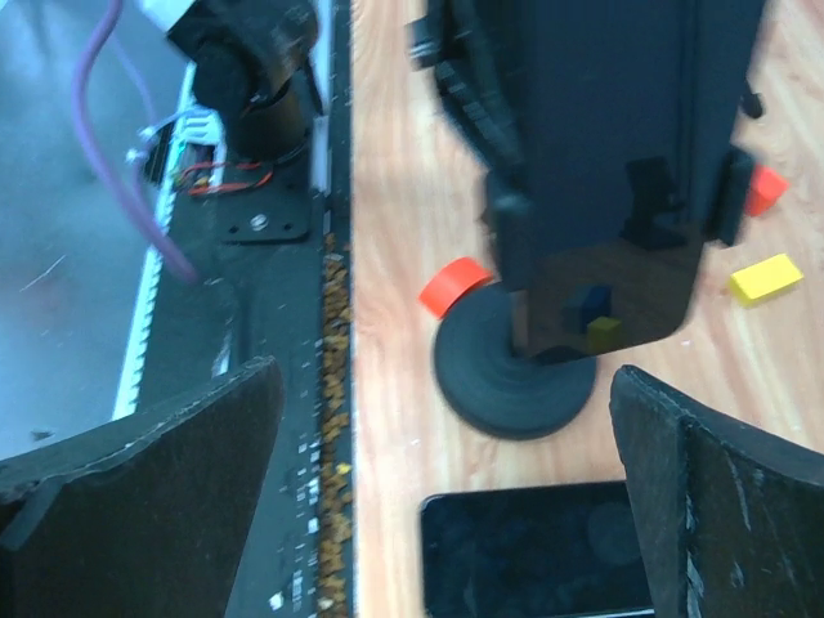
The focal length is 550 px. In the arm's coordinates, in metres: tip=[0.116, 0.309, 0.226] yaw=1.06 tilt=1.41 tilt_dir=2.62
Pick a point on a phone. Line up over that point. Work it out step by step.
Phone: pixel (531, 550)
Where the gripper would land: (433, 512)
Offset right in the picture ≈ 0.057 m
Offset up in the picture ≈ -0.020 m
Picture right, in the arm's axes = (cos(yaw), sin(yaw)) = (cos(1.06), sin(1.06)) = (0.489, 0.872)
Picture up, in the arm's axes = (-sin(yaw), cos(yaw)) = (-0.872, 0.489)
Move = offset right × picture right + offset up × picture up = 0.057 × (0.489, 0.872) + (-0.020) × (-0.872, 0.489) = (0.045, 0.040) m
New position = tip + move = (0.116, 0.309) + (0.045, 0.040) = (0.161, 0.349) m
Length of the move = √(0.045² + 0.040²) = 0.060 m
Lined up before the move (within 0.02 m)? 0.060 ≥ 0.02, so no
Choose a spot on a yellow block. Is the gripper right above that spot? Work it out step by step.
Yellow block: pixel (758, 282)
Where the gripper would land: (433, 512)
Offset right in the picture ≈ 0.236 m
Offset up in the picture ≈ 0.163 m
Picture right, in the arm's axes = (cos(yaw), sin(yaw)) = (cos(1.06), sin(1.06)) = (0.489, 0.872)
Picture up, in the arm's axes = (-sin(yaw), cos(yaw)) = (-0.872, 0.489)
Move = offset right × picture right + offset up × picture up = 0.236 × (0.489, 0.872) + 0.163 × (-0.872, 0.489) = (-0.027, 0.285) m
New position = tip + move = (0.116, 0.309) + (-0.027, 0.285) = (0.089, 0.594) m
Length of the move = √((-0.027)² + 0.285²) = 0.286 m
Lined up (within 0.02 m)? 0.286 ≥ 0.02, so no
